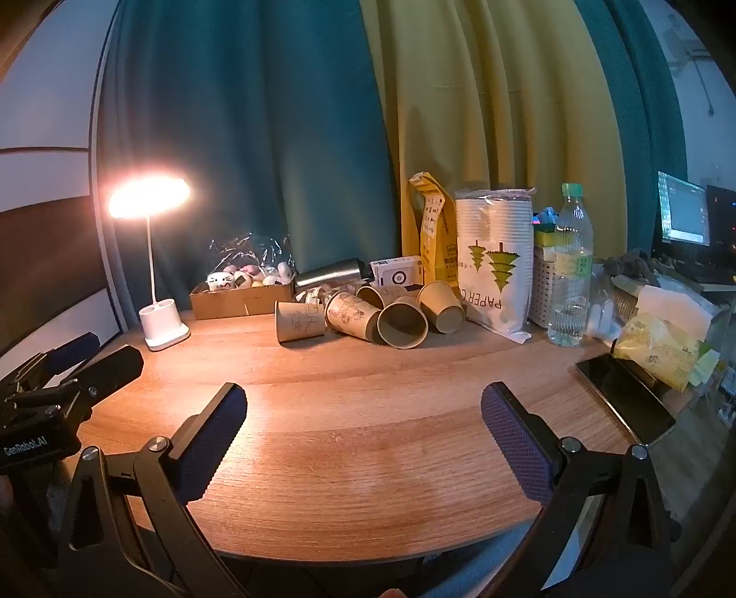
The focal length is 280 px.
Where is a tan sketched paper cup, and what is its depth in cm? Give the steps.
Pixel: (353, 316)
Edges: (348, 334), (360, 298)
Apparent size = √((360 - 348)² + (334 - 298)²) = 38 px
Physical size ≈ 6.1 cm
Distance from the camera = focal length × physical size / apparent size = 280 × 6.1 / 38 = 44.9 cm
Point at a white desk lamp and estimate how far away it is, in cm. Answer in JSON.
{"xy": [146, 196], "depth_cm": 38.0}
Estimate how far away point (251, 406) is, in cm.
32.2
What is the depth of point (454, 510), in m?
0.17
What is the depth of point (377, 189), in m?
0.62
